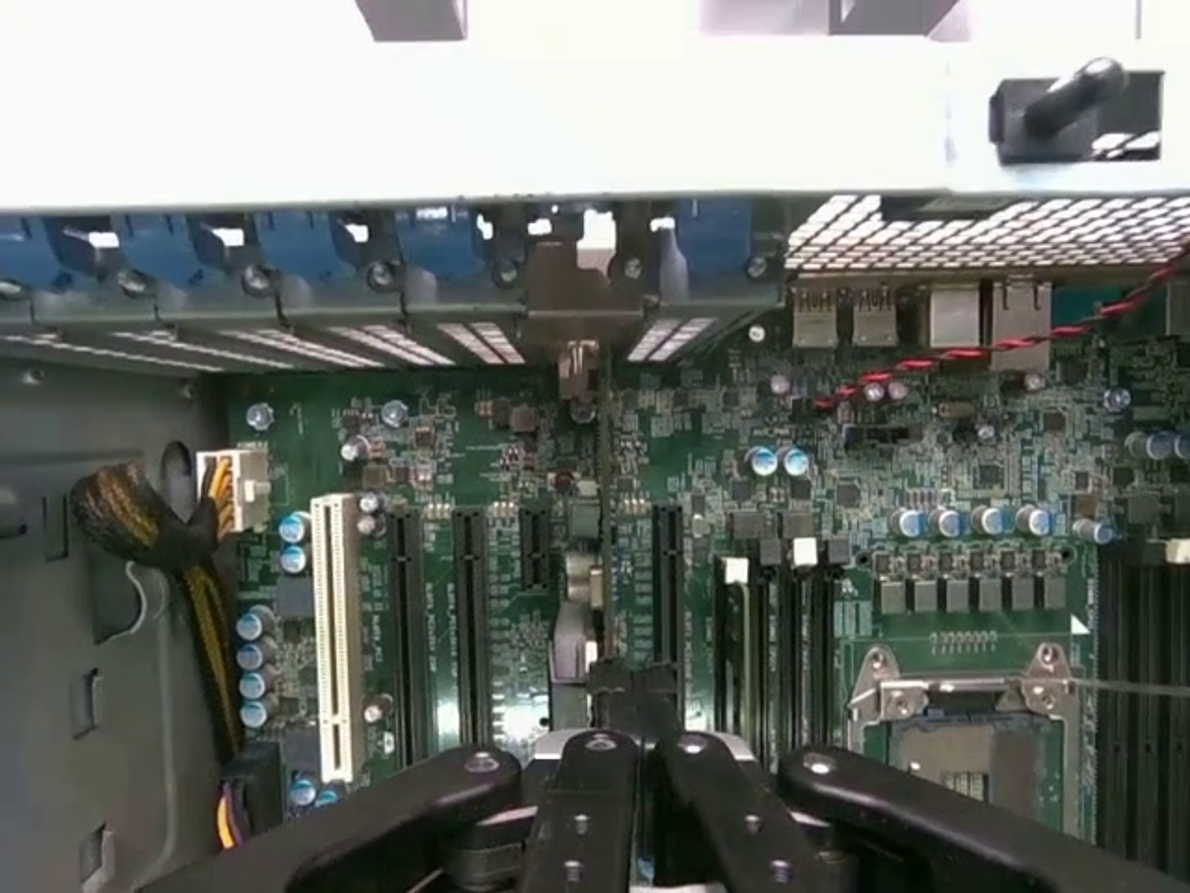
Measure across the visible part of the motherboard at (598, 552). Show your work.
Real size ≈ 27.5 cm
Opposite edges: (241, 542), (1100, 568)
Size in pixels = √((1100 − 241)² + (568 − 542)²) = 859 px
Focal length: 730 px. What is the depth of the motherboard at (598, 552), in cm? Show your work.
Depth = focal length × real size / size in pixels = 730 × 27.5 / 859 = 23.4 cm
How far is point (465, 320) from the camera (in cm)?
13.2
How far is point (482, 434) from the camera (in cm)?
23.0
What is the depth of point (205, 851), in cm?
22.1
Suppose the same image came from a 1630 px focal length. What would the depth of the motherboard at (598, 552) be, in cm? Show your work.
Depth = focal length × real size / size in pixels = 1630 × 27.5 / 859 = 52.2 cm
